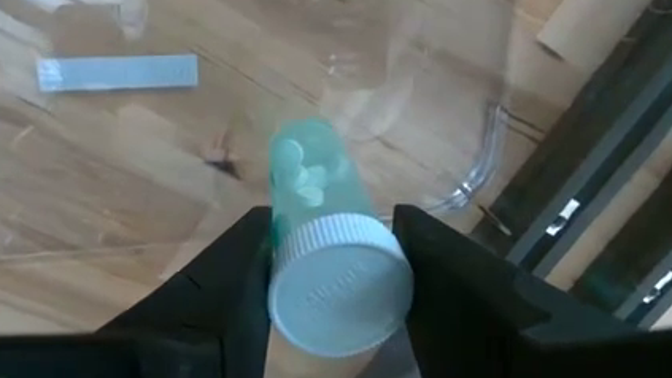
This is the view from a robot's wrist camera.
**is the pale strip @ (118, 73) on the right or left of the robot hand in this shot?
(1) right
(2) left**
2

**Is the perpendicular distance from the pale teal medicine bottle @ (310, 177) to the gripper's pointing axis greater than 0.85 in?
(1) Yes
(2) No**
2

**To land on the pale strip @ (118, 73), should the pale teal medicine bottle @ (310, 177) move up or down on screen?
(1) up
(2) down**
1

